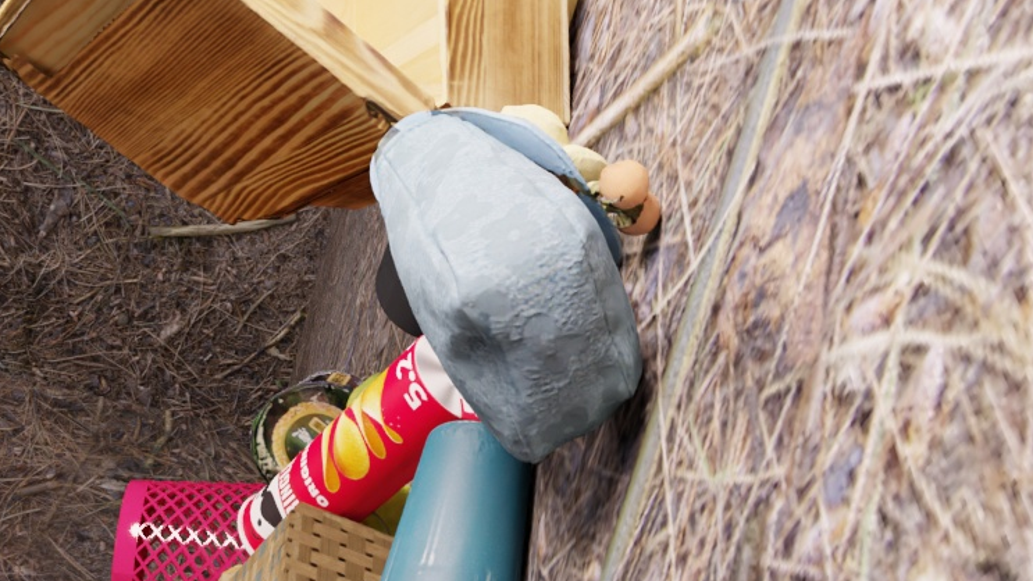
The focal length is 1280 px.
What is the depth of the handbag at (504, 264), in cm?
57.7
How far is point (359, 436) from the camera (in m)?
0.84
